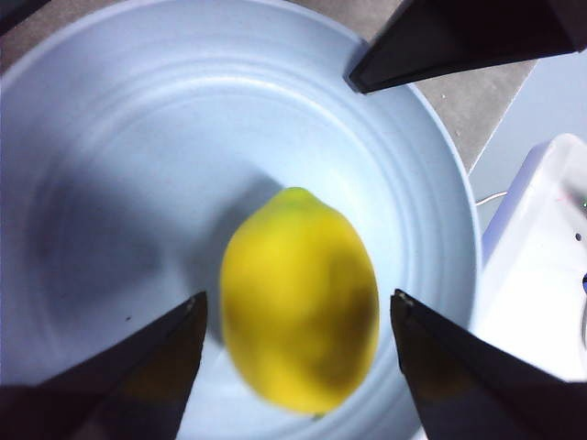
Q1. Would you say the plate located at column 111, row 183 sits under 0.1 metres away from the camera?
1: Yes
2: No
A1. 2

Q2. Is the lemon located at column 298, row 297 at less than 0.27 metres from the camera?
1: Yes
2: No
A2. 1

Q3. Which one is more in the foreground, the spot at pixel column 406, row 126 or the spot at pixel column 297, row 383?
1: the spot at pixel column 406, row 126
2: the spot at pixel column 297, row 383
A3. 2

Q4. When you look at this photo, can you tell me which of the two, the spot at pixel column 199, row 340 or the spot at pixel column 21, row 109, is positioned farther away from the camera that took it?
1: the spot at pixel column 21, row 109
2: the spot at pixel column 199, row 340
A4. 1

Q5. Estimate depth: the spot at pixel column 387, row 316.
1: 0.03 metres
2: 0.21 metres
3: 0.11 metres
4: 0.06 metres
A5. 2

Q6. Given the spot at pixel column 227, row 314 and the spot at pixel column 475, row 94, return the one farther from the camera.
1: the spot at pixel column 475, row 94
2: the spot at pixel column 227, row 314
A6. 1

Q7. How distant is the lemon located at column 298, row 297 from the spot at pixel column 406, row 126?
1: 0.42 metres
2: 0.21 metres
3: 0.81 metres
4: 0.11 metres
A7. 4

